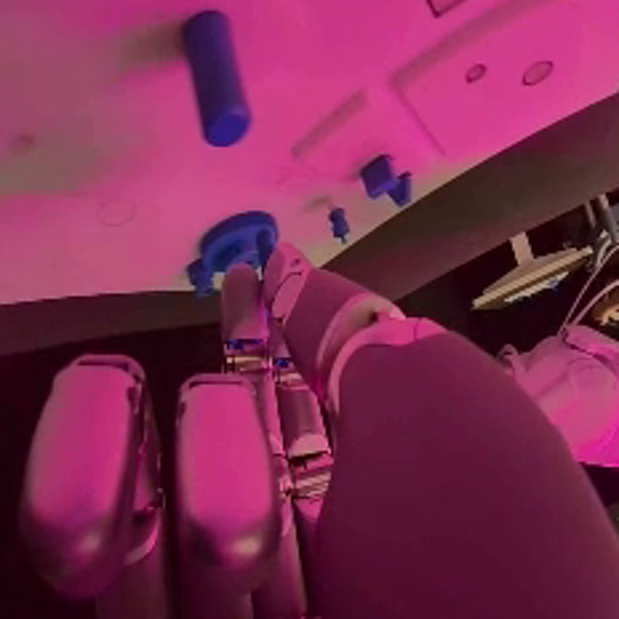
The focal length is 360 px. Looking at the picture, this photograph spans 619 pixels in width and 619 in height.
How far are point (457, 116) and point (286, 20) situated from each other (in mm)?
139

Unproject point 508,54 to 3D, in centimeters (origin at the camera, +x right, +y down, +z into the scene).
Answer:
(10.6, -12.3, 17.2)

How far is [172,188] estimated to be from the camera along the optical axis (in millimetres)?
197

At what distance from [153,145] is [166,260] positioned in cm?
10.8

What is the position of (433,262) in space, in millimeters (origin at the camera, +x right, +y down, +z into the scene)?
(213, -70, 604)

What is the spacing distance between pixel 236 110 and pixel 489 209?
43.0cm

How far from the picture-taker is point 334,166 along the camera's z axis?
238 mm

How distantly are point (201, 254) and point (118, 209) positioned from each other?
0.096 metres

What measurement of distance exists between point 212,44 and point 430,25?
0.109m

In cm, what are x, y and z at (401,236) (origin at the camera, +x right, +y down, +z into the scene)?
(11.1, -7.4, 43.4)

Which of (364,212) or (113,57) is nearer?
(113,57)

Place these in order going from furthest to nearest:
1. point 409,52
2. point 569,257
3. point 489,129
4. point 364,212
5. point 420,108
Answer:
point 569,257 → point 364,212 → point 489,129 → point 420,108 → point 409,52

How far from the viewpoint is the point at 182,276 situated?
0.294 metres

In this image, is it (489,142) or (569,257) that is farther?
(569,257)

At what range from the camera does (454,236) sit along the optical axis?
49.9cm

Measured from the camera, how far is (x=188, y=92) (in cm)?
14.6

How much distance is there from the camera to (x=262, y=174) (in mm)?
225

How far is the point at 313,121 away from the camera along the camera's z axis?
0.648 feet

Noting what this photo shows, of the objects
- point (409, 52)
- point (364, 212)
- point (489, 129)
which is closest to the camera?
point (409, 52)

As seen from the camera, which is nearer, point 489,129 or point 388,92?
point 388,92

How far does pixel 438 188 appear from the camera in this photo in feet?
1.116

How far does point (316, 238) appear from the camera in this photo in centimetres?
34.3

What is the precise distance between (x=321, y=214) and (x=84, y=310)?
204 mm
